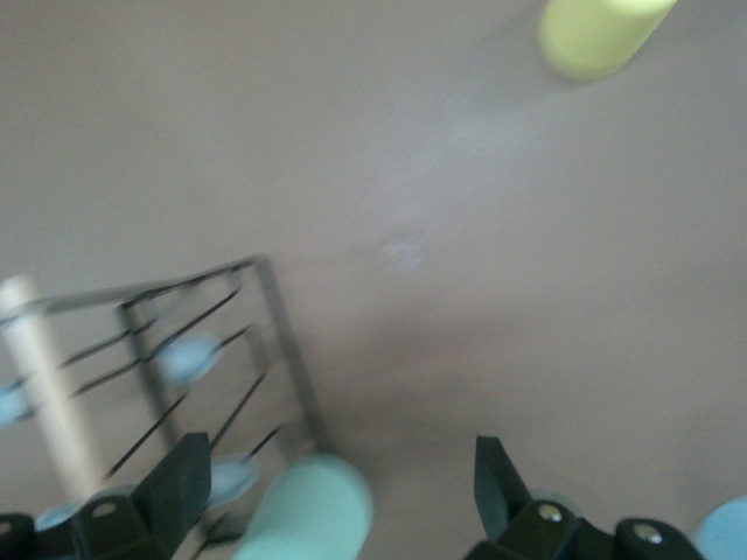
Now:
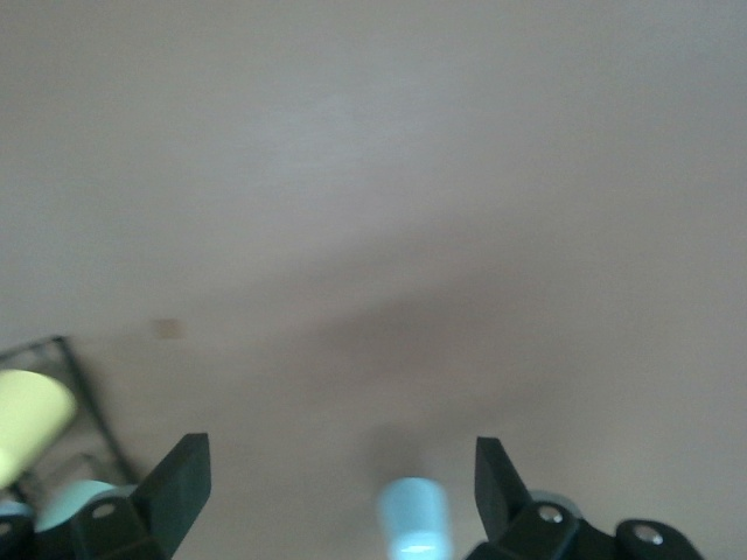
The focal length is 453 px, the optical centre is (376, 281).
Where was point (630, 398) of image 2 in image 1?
out of view
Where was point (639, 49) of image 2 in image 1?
out of view
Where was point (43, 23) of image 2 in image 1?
out of view
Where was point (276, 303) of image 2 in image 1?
[573, 206]
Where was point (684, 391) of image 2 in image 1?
out of view
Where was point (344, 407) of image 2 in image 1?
[667, 370]
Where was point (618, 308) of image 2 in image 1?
out of view
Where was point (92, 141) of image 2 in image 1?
out of view
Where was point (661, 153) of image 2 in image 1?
out of view
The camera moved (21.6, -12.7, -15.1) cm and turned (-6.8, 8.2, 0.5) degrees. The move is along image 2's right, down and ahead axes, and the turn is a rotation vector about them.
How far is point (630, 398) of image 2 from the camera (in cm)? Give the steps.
Same point in image 1: out of view, so can't triangulate
Depth ≈ 55.9 cm
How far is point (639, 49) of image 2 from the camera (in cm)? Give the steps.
Same point in image 1: out of view, so can't triangulate
Depth ≈ 47.5 cm
